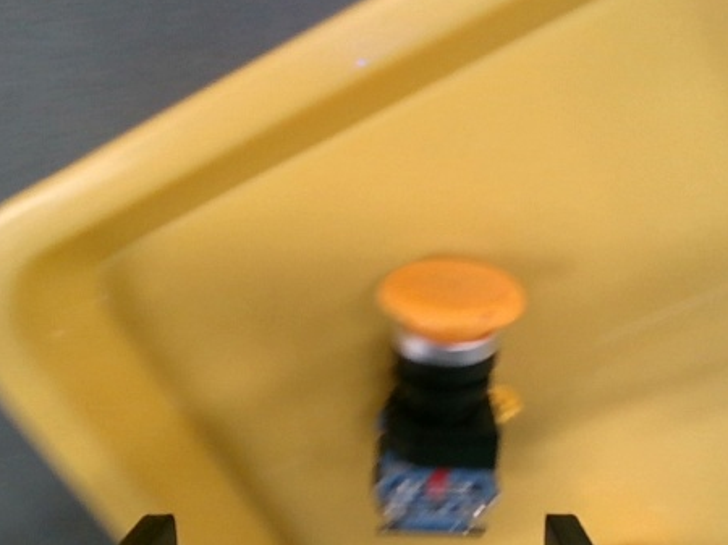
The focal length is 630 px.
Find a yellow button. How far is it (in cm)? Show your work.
Position in the image: (444, 298)
Opposite edges: (377, 299), (524, 299)
Apparent span = 524 - 377 = 147 px
Actual span: about 3.9 cm
Distance = focal length * actual span / apparent span = 630 * 3.9 / 147 = 16.7 cm
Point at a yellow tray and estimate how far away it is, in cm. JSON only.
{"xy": [646, 118], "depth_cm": 17.2}
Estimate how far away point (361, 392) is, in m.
0.20
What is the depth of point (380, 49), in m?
0.15
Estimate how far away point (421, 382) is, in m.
0.17
